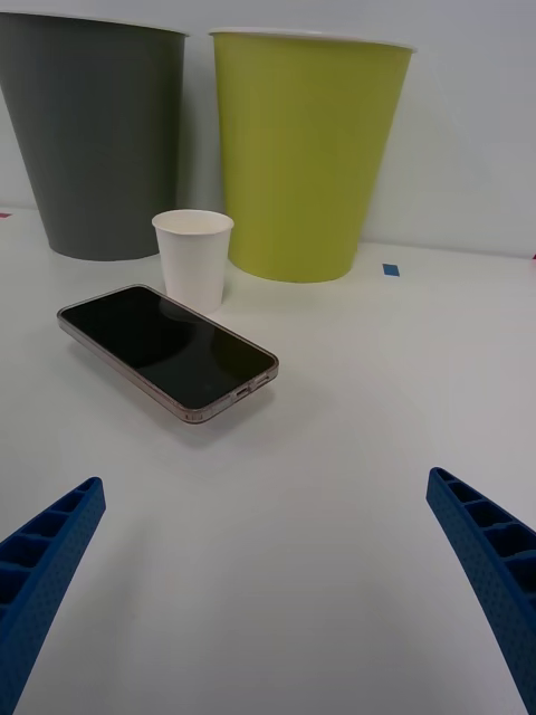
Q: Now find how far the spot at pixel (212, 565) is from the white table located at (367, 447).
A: Around 0.126 m.
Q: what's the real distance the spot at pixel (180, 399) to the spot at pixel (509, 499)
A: 0.202 m
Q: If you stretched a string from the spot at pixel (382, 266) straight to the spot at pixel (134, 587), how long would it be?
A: I'd say 0.475 m.
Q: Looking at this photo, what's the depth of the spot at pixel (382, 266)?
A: Close to 0.562 m.
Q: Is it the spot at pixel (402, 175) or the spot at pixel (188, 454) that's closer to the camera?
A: The spot at pixel (188, 454), by the look of it.
